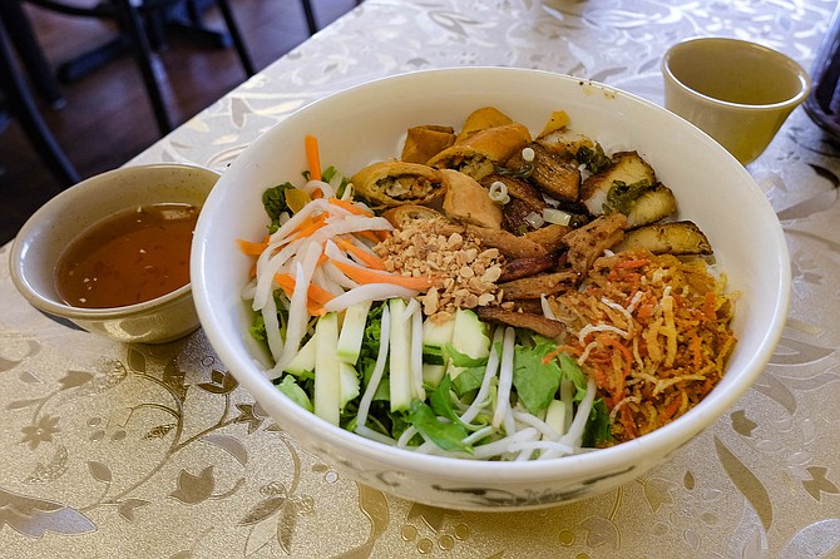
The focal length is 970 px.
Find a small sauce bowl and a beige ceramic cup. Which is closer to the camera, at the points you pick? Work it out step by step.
Small sauce bowl: pixel (90, 213), depth ≈ 38.6 cm
Beige ceramic cup: pixel (734, 90), depth ≈ 45.4 cm
Depths: 38.6 < 45.4
Closer to the camera: small sauce bowl
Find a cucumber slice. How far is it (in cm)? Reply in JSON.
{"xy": [327, 369], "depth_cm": 32.7}
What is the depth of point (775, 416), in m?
0.360
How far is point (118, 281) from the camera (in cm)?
37.5
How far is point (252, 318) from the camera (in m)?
0.348
